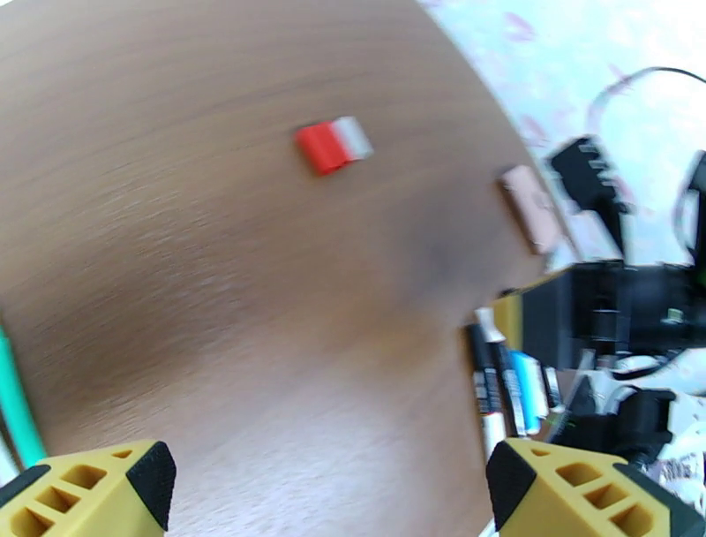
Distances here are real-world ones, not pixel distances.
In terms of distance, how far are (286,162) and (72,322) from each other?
0.18m

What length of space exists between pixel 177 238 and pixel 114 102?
0.395 feet

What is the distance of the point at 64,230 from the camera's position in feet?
0.57

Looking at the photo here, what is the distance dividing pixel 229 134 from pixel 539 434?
40.6 centimetres

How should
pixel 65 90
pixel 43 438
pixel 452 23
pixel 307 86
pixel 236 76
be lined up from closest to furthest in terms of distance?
pixel 43 438 < pixel 65 90 < pixel 236 76 < pixel 307 86 < pixel 452 23

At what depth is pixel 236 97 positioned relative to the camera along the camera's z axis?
0.26m

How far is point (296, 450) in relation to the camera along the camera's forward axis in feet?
0.69

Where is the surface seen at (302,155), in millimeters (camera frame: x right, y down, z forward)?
(-26, -93, 270)

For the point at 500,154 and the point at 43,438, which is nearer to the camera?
the point at 43,438

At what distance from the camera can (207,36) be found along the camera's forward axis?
0.845ft

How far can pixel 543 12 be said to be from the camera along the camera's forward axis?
39.8 cm

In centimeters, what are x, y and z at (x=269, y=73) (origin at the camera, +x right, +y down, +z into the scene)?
(-5.7, -17.4, 27.7)

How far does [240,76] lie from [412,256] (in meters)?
0.20

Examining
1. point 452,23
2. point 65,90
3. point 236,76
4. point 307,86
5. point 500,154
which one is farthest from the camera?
point 452,23

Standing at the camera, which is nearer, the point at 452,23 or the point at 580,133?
the point at 580,133

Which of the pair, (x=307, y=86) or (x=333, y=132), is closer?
(x=333, y=132)

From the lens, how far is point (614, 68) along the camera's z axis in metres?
0.36

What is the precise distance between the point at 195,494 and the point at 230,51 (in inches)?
13.01

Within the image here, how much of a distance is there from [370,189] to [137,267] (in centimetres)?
18.6

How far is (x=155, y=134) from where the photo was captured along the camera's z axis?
21.7cm

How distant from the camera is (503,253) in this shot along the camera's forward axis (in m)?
0.37

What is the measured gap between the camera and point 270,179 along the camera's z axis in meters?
0.25

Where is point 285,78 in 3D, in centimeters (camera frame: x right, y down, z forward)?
(-4.4, -17.3, 28.4)
